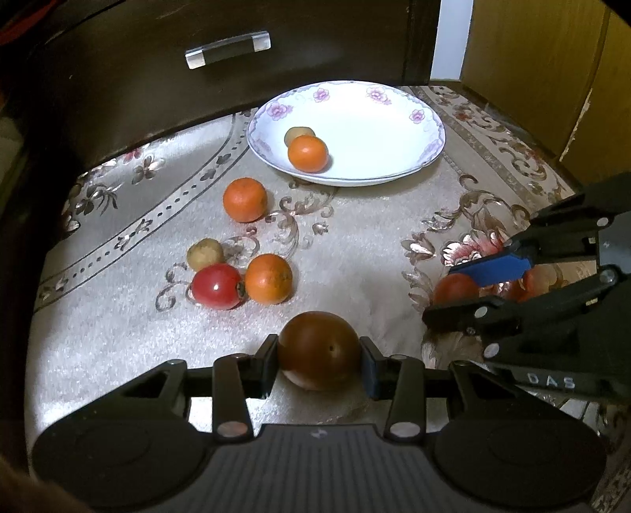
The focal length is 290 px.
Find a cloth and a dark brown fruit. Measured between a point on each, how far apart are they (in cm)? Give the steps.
Cloth: at (355, 253), depth ≈ 20.3 cm
Dark brown fruit: at (318, 349), depth ≈ 12.1 cm
Gap in the image plane ≈ 5.3 cm
Depth gap = 20.3 − 12.1 = 8.2 cm
Straight-line distance = √(gap in the image plane² + depth gap²) = √(5.3² + 8.2²) = 9.8 cm
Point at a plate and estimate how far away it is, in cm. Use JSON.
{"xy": [394, 158], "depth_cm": 24.4}
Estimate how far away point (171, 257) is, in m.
0.21
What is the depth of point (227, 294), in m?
0.17
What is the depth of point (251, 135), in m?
0.23
